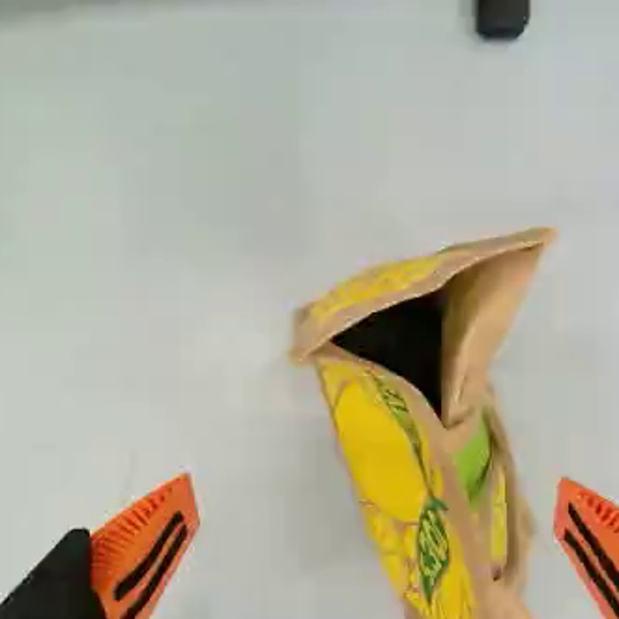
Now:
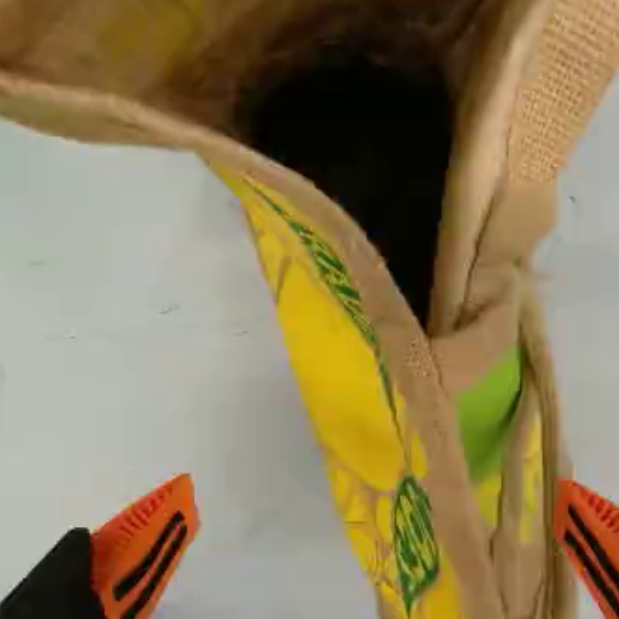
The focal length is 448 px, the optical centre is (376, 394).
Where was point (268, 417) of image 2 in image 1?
[322, 485]
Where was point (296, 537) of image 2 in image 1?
[340, 575]
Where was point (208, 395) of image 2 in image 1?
[281, 470]
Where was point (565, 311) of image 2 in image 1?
[516, 407]
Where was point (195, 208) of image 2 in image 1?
[279, 350]
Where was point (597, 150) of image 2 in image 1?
[525, 312]
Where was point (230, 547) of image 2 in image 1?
[291, 585]
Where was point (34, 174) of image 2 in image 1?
[176, 331]
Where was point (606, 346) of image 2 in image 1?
[545, 429]
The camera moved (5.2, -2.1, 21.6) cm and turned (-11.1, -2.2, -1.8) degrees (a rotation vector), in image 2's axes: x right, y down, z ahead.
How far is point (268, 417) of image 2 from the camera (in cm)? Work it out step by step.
Same point in image 1: (322, 485)
Lens distortion: small
With the camera's turn undone = (322, 485) rotated by (11.1, 2.2, 1.8) degrees = (339, 395)
Disparity in x = 339 − 268 = 71 px
Pixels from centre = 339 − 376 = -37 px
Depth = (focal length × move right − pixels from centre × move ahead) ÷ disparity = (448 × 5.2 − (-37) × 21.6) ÷ 71 = (2329.6 − (-799.2)) ÷ 71 = 3128.8 ÷ 71 = 44.1 cm
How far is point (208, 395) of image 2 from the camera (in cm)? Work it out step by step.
Same point in image 1: (281, 470)
Lens distortion: small
With the camera's turn undone = (281, 470) rotated by (11.1, 2.2, 1.8) degrees = (299, 380)
Disparity in x = 299 − 208 = 91 px
Pixels from centre = 299 − 376 = -77 px
Depth = (focal length × move right − pixels from centre × move ahead) ÷ disparity = (448 × 5.2 − (-77) × 21.6) ÷ 91 = (2329.6 − (-1663.2)) ÷ 91 = 3992.8 ÷ 91 = 43.9 cm
